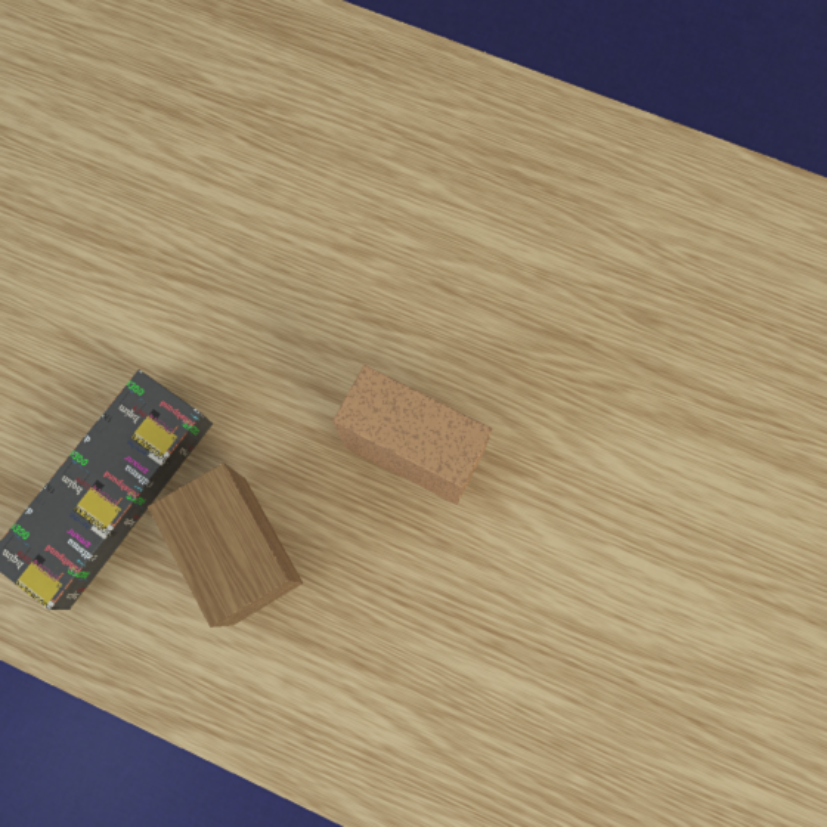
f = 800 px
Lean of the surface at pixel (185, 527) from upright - 90 degrees
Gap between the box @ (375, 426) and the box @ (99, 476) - 11.0 cm
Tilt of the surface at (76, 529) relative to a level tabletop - 0 degrees
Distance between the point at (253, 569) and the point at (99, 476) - 15.0 cm
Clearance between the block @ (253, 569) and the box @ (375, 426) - 8.1 cm
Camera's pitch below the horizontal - 76 degrees
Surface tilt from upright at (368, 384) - 90 degrees
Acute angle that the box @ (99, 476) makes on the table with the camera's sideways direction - 55 degrees
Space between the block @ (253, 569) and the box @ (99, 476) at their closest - 2.4 cm
